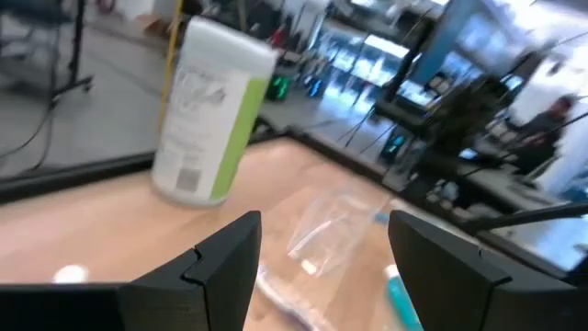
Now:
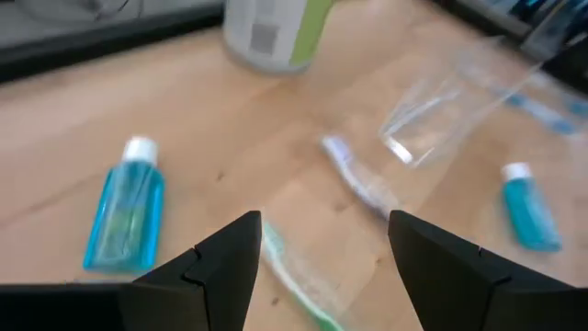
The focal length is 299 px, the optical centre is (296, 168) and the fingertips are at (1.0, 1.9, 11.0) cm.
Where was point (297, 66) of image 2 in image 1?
[216, 201]
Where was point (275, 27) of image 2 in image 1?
[198, 170]
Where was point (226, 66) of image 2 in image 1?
[152, 202]
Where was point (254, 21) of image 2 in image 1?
[181, 165]
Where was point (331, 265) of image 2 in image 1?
out of view
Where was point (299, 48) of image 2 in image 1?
[218, 186]
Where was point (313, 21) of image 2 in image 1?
[229, 166]
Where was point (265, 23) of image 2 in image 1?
[190, 167]
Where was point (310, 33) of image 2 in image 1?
[227, 175]
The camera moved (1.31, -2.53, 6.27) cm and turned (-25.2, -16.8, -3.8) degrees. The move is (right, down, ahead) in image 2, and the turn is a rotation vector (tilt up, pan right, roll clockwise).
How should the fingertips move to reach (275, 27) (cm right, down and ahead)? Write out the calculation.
Same point in image 1: (198, 170)
Lens distortion: small
Corrected for the turn = (198, 170) rotated by (25.2, 16.8, 3.8) degrees = (290, 28)
Shift in x = 290 - 275 = 15 px
Pixels from centre = 290 - 296 = -6 px
Depth = (focal length · move right - pixels from centre · move ahead) / shift = (299 · 1.31 - (-6) · 6.27) / 15 = (391.69 - (-37.62)) / 15 = 429.31 / 15 = 28.6 cm
Right of the camera ≈ -2.0 cm
Down from the camera ≈ -13.7 cm
From the fingertips = (right, down, depth) - fingertips = (-2.0, -13.7, 28.6) - (1.0, 1.9, 11.0) = (-3.0, -15.6, 17.6) cm
Between the fingers? no
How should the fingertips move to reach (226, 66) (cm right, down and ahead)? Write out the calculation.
Same point in image 1: (152, 202)
Lens distortion: small
Corrected for the turn = (152, 202) rotated by (25.2, 16.8, 3.8) degrees = (248, 62)
Shift in x = 248 - 226 = 22 px
Pixels from centre = 248 - 296 = -48 px
Depth = (focal length · move right - pixels from centre · move ahead) / shift = (299 · 1.31 - (-48) · 6.27) / 22 = (391.69 - (-300.96)) / 22 = 692.65 / 22 = 31.5 cm
Right of the camera = (x - centre x) · depth / focal length = (226 - 296) · 31.5 / 299 = -7.4 cm
Down from the camera = (y - centre y) · depth / focal length = (66 - 168) · 31.5 / 299 = -10.7 cm
From the fingertips = (right, down, depth) - fingertips = (-7.4, -10.7, 31.5) - (1.0, 1.9, 11.0) = (-8.4, -12.6, 20.5) cm
Between the fingers? no
